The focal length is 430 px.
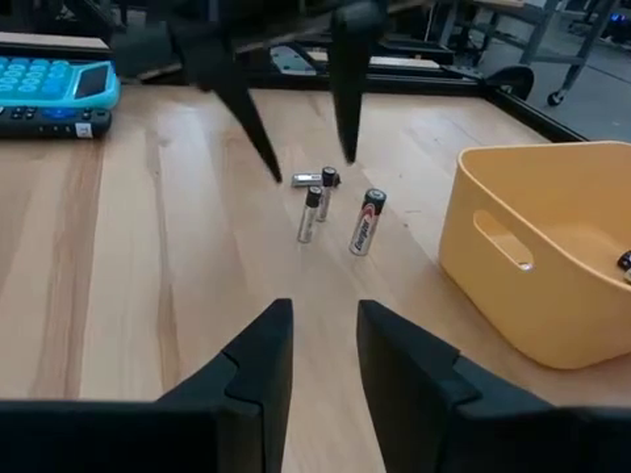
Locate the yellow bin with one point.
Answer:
(575, 256)

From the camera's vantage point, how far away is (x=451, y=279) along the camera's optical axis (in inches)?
12.11

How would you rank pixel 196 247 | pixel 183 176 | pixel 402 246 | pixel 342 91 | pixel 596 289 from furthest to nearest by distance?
pixel 183 176 > pixel 402 246 > pixel 196 247 > pixel 342 91 > pixel 596 289

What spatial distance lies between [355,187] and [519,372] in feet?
0.659

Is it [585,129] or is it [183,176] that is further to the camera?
[585,129]

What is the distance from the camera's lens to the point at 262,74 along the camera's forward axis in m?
0.534

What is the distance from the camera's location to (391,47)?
229.4 centimetres

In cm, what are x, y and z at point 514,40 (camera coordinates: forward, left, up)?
(350.9, -158.7, 157.5)

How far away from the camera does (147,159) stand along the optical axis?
365 millimetres

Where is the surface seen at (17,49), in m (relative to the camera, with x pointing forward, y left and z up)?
(0.465, 0.344, 0.217)

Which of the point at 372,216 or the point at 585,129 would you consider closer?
the point at 372,216

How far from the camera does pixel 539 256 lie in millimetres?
225

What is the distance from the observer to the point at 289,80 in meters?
0.552

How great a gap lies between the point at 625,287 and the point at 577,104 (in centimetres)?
423.5

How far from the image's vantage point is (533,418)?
0.044 meters

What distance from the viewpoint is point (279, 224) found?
324 millimetres

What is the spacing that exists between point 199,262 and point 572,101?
14.181 feet

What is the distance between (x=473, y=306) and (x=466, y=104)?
16.87 inches
